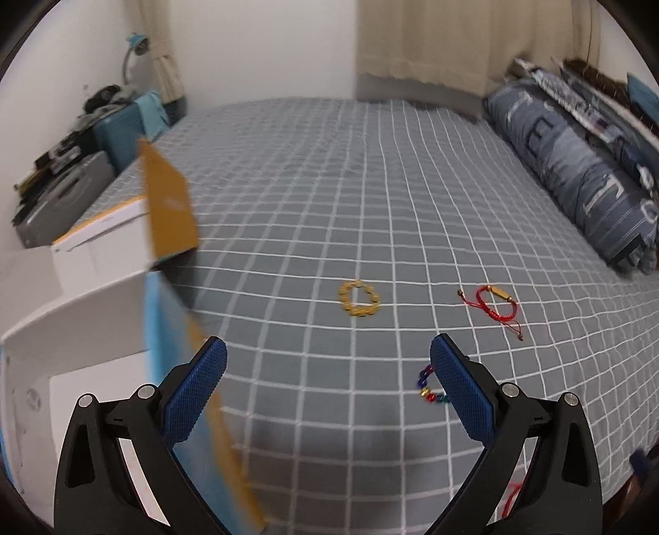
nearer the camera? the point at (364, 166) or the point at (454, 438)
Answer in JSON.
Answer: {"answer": "point at (454, 438)"}
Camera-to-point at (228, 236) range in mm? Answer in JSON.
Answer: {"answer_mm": 402}
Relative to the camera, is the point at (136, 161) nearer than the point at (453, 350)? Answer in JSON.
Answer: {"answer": false}
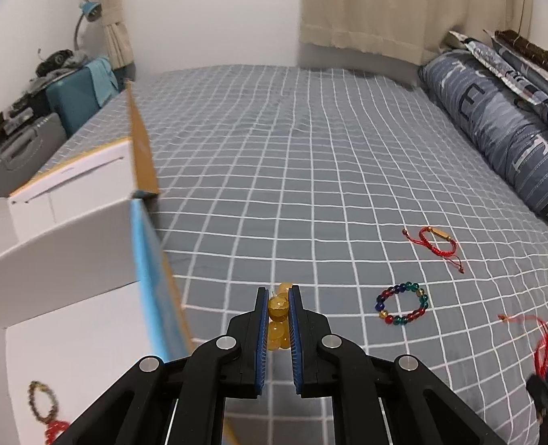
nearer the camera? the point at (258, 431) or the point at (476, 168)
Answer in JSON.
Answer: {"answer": "point at (258, 431)"}
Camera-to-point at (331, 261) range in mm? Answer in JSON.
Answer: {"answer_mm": 304}
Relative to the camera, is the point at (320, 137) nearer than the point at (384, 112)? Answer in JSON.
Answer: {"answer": true}
